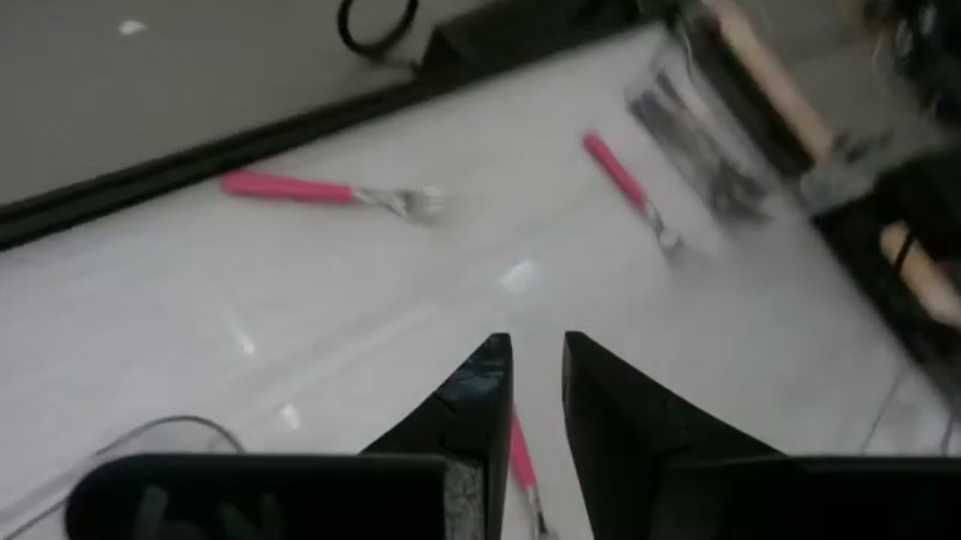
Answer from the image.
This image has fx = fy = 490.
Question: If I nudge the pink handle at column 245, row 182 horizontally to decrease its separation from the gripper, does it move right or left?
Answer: right

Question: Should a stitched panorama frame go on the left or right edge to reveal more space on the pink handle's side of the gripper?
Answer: left

